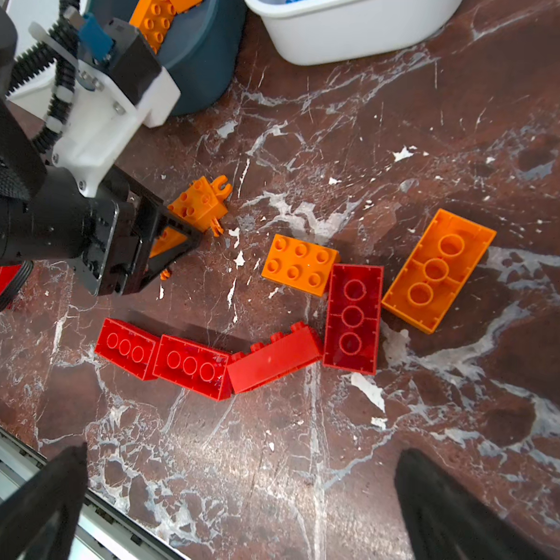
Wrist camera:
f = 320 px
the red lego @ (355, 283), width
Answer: ~32 millimeters
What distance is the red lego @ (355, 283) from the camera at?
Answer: ~207 millimeters
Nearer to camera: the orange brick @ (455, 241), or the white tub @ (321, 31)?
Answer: The orange brick
